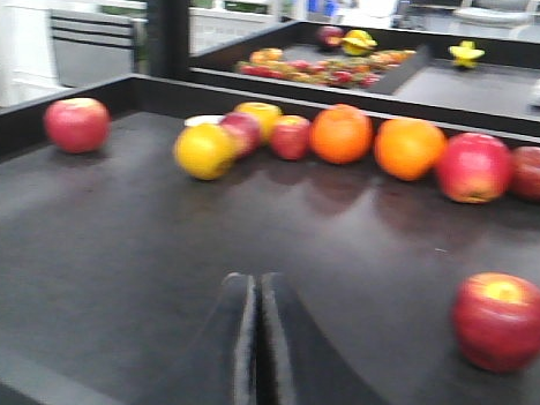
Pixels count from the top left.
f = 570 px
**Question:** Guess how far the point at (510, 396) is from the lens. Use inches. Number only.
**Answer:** 19.0

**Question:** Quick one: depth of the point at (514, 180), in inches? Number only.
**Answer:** 31.9

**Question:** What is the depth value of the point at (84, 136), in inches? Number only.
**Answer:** 35.4

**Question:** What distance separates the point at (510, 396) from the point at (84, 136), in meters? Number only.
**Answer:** 0.697

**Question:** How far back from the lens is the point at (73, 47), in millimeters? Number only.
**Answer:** 2185

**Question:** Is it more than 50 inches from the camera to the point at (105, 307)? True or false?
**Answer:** False

